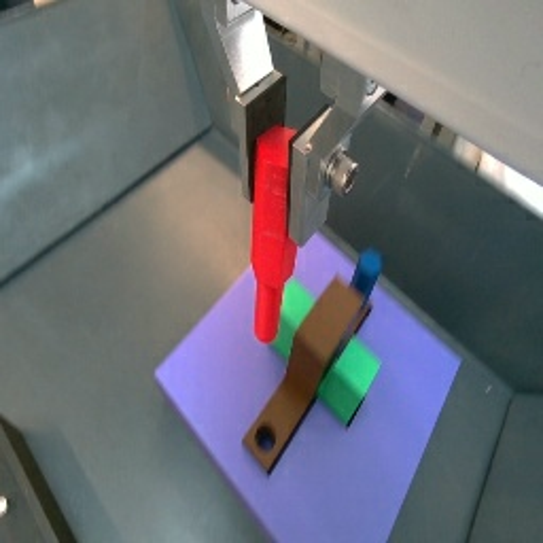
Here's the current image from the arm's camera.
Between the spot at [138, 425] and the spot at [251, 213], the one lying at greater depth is the spot at [251, 213].
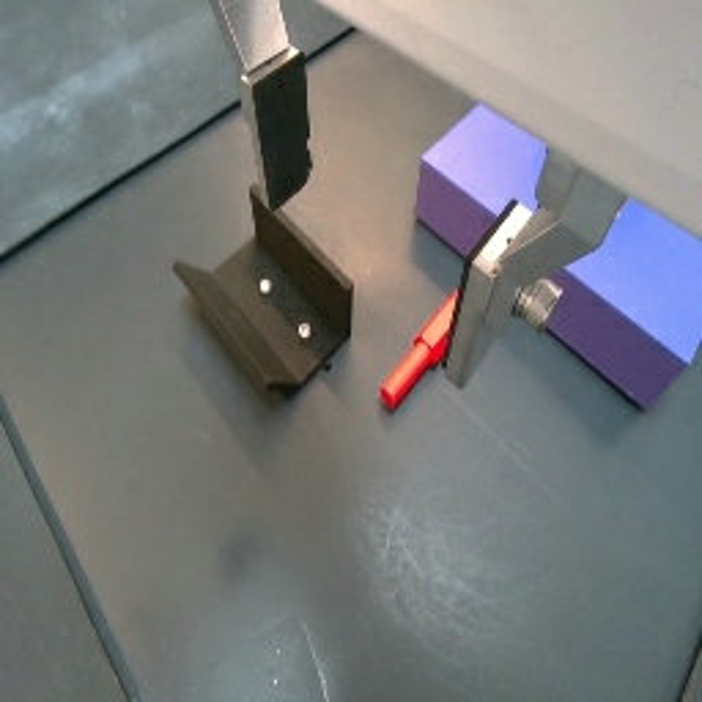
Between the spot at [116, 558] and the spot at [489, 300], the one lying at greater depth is the spot at [116, 558].
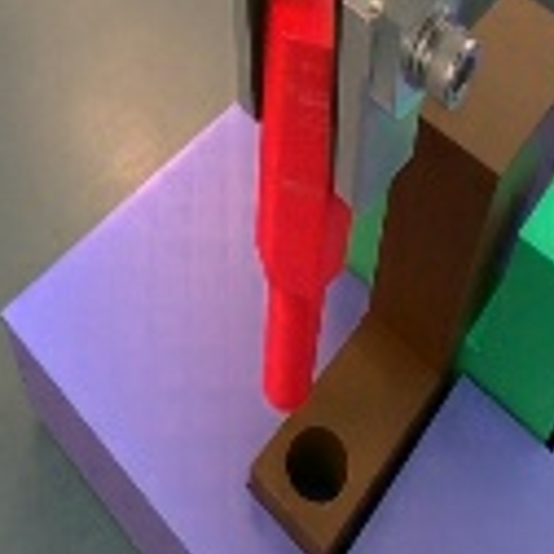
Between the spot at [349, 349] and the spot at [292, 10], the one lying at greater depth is the spot at [349, 349].
